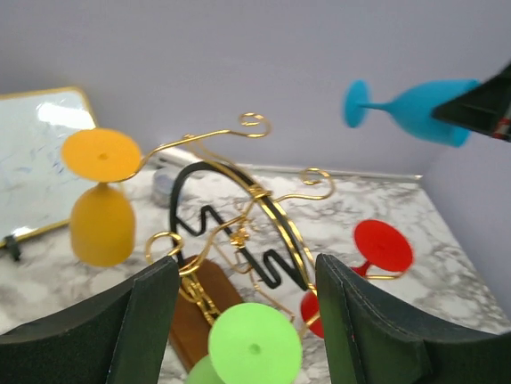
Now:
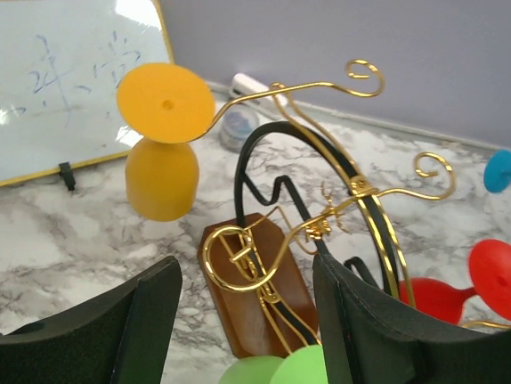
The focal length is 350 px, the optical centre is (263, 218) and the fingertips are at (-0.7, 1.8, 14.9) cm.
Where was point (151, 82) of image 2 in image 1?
[88, 142]
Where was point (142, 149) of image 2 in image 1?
[83, 200]
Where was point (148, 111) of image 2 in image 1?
[87, 162]
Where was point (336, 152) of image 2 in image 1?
[239, 173]
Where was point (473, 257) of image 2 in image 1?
[357, 234]
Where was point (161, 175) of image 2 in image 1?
[103, 219]
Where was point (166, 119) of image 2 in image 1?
[103, 166]
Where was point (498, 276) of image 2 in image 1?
[377, 244]
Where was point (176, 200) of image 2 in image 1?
[119, 242]
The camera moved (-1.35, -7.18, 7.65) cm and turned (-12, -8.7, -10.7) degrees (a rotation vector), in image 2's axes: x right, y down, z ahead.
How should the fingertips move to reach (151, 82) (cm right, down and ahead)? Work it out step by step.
Match in image 1: (88, 142)
Lens distortion: small
Without the rotation = (88, 142) rotated by (12, 8.7, 10.7) degrees = (163, 40)
Disparity in y = 40 - 82 = -42 px
Pixels from centre = 40 - 218 = -178 px
Depth = (focal length * move down - pixels from centre * move ahead) / disparity = (350 * (-7.18) - (-178) * 7.65) / (-42) = (-2513 - (-1361.7)) / (-42) = -1151.3 / (-42) = 27.4 cm
Right of the camera ~ -8.8 cm
Down from the camera ~ -10.8 cm
From the fingertips = (right, down, depth) - fingertips = (-8.8, -10.8, 27.4) - (-0.7, 1.8, 14.9) = (-8.1, -12.6, 12.5) cm
If I closed now, would that point be between the fingertips? no
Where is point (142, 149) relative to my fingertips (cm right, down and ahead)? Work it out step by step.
Match in image 1: (83, 200)
Lens distortion: small
Without the rotation = (83, 200) rotated by (12, 8.7, 10.7) degrees = (153, 100)
Disparity in y = 100 - 149 = -49 px
Pixels from centre = 100 - 218 = -118 px
Depth = (focal length * move down - pixels from centre * move ahead) / disparity = (350 * (-7.18) - (-118) * 7.65) / (-49) = (-2513 - (-902.7)) / (-49) = -1610.3 / (-49) = 32.9 cm
Right of the camera = (x - centre x) * depth / focal length = (142 - 263) * 32.9 / 350 = -11.4 cm
Down from the camera = (y - centre y) * depth / focal length = (149 - 218) * 32.9 / 350 = -6.5 cm
From the fingertips = (right, down, depth) - fingertips = (-11.4, -6.5, 32.9) - (-0.7, 1.8, 14.9) = (-10.7, -8.3, 18.0) cm
If I closed now, would that point be between the fingertips? no
